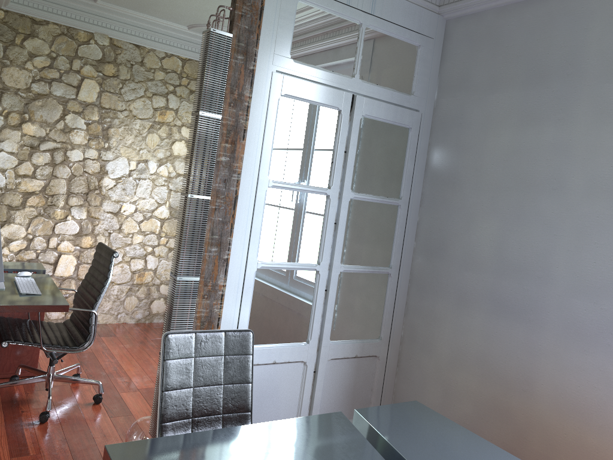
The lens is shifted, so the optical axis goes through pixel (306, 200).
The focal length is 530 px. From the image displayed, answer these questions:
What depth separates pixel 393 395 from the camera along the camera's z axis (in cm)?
340

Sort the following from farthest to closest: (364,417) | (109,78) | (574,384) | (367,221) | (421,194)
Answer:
1. (109,78)
2. (421,194)
3. (367,221)
4. (574,384)
5. (364,417)

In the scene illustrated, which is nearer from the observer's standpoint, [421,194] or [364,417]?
[364,417]

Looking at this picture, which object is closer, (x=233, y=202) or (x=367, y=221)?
(x=233, y=202)

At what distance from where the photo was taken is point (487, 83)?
305 centimetres

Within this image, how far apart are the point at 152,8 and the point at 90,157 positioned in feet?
4.98

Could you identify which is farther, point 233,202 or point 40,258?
point 40,258

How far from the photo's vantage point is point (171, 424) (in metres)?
2.17

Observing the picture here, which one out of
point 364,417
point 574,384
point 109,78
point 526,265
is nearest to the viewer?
point 364,417

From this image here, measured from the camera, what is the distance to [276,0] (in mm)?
2698

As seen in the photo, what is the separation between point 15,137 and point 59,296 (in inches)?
84.2

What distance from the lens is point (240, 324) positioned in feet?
9.03

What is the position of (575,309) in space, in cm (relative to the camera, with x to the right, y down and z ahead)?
(126, 51, 249)

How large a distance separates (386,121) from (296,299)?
3.88 ft

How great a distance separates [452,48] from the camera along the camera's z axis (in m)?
3.30

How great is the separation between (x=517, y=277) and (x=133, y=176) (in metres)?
3.86

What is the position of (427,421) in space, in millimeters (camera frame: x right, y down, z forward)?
(526, 966, 2311)

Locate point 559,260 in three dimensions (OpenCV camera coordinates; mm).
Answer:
(1231, 294, 2579)

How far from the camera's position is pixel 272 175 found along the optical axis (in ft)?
9.15

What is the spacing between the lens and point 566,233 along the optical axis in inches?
101

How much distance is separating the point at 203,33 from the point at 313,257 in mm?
1322

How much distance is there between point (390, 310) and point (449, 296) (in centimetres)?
40

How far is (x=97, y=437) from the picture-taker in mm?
3078
